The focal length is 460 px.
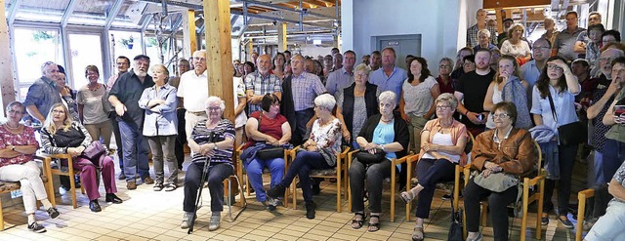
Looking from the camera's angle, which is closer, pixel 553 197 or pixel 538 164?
pixel 538 164

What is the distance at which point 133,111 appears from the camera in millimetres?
4949

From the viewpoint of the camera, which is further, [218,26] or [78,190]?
[78,190]

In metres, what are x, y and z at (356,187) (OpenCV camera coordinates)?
(0.37, 0.56, 3.82)

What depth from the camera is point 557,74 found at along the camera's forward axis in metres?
3.46

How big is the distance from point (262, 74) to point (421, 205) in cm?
216

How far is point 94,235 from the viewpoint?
3701 millimetres

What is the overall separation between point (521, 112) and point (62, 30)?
25.7ft

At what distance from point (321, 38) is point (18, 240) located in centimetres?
1429

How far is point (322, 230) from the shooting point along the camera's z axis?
3729 mm

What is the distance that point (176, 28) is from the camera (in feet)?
33.5

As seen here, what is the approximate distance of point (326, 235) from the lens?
3617 mm

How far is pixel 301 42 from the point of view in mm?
18438

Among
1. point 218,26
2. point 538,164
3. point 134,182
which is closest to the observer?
point 538,164

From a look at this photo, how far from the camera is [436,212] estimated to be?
4.11 meters

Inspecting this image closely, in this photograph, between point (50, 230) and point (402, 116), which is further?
point (402, 116)

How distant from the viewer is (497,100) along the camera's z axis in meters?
3.80

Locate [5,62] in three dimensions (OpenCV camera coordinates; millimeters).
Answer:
(-2991, -561, 4480)

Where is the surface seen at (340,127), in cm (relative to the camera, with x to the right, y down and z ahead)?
(25, 6, 417)

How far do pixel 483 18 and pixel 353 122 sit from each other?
328 cm

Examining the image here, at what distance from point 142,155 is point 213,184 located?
5.77 ft

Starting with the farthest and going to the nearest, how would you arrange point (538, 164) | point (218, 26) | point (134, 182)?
point (134, 182)
point (218, 26)
point (538, 164)

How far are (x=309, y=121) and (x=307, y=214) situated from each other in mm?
984
